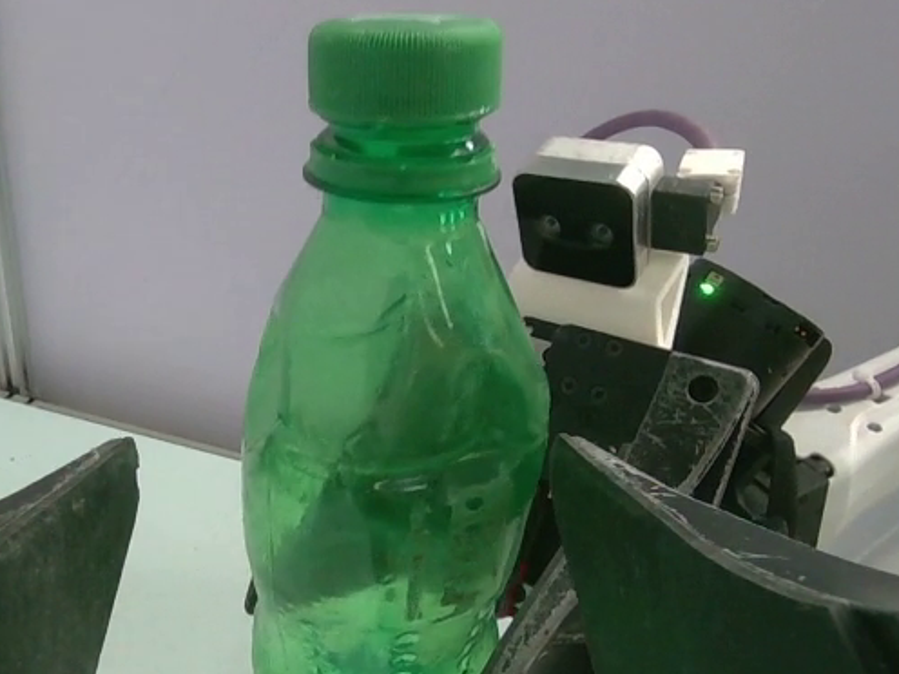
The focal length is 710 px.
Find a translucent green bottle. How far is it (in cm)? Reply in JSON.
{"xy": [396, 410], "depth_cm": 11.9}
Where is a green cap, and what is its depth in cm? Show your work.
Location: (412, 71)
Opposite edges: (309, 70), (501, 70)
Size in the image = 501 - 309 = 192 px
Actual size ≈ 2.9 cm
Distance = focal length × actual size / size in the image = 710 × 2.9 / 192 = 10.7 cm
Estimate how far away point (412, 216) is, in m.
0.112
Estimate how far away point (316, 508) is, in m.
0.128
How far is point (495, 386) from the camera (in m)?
0.124
